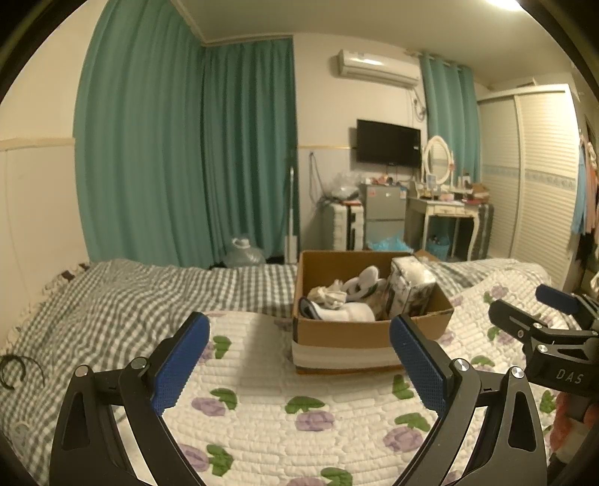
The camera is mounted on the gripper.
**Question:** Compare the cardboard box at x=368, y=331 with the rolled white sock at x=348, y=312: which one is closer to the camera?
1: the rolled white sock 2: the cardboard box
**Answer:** 2

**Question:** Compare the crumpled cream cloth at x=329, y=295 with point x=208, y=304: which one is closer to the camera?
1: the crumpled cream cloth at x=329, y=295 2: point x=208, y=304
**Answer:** 1

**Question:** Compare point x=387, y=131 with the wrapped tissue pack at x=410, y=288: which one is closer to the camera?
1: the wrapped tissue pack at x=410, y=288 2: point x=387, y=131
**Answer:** 1

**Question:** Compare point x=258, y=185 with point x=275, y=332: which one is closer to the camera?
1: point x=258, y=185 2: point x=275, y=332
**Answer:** 2

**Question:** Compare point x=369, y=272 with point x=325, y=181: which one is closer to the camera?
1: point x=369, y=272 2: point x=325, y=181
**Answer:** 1

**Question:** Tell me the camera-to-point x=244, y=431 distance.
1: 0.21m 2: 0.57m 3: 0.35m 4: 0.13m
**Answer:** 1

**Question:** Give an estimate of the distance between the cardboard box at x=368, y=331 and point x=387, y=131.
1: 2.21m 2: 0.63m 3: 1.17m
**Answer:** 1

